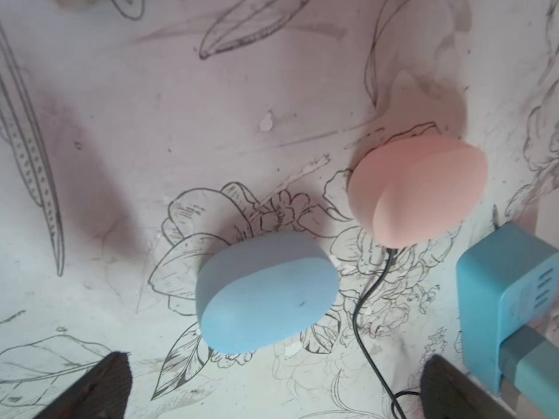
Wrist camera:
Input: Once the image is turned upside down by a half-turn rotation, is the round pink pod on the right or left of the charger block at (x=508, y=269)?
Output: right
Input: In image pixels, stepping by dx = x of the round pink pod minus x of the charger block at (x=508, y=269) moves you which way, right or left?
Output: left
Input: If a sensor reports each object's distance from the lens in meters, which reading would be higher, the charger block at (x=508, y=269) or the round pink pod?
Output: the charger block
